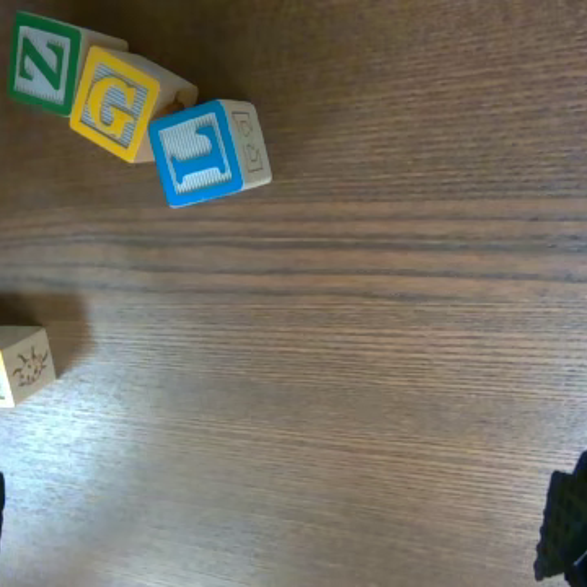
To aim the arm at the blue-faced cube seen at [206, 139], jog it 1 cm left and 4 cm up.
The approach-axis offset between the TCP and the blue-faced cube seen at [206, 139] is 11 cm.
